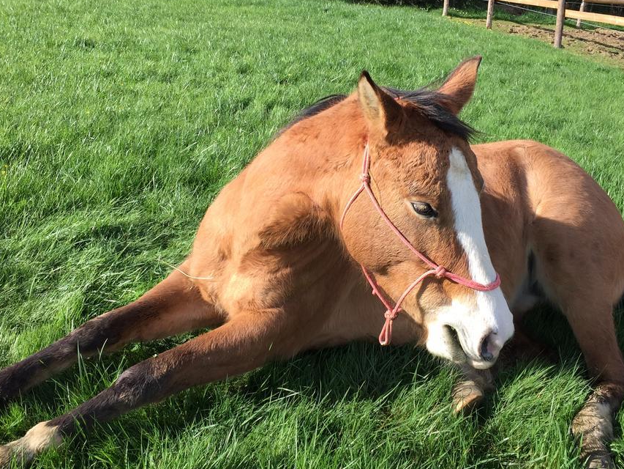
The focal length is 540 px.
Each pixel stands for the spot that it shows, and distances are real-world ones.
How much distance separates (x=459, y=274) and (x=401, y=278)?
0.23m

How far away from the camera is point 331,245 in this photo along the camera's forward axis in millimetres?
2373

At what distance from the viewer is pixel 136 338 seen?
248cm

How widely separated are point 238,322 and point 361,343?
71 centimetres

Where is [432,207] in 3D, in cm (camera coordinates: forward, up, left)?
(195, 10, -44)

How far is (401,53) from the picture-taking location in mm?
9023

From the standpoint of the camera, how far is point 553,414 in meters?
2.35

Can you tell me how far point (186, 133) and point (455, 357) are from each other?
3.44 m

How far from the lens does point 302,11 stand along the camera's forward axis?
41.5 ft

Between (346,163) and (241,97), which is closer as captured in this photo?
(346,163)

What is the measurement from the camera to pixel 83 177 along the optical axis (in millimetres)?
3840

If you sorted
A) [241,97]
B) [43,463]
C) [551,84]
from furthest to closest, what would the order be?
[551,84], [241,97], [43,463]

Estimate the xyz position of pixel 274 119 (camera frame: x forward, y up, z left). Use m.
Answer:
(5.38, 1.16, 0.37)

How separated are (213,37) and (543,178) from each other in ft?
21.4

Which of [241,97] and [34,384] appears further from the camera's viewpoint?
[241,97]

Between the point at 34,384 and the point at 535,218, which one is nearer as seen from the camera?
the point at 34,384

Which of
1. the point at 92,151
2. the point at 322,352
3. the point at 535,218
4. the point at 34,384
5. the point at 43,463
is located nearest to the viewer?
the point at 43,463

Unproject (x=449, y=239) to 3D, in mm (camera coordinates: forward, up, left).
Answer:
(1960, -18, -499)

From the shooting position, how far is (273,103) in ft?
19.2

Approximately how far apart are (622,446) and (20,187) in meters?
3.65

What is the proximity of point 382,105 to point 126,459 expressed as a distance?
1.53 meters

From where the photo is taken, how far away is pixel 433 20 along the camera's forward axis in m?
14.3

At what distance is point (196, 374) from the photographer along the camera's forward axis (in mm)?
2125
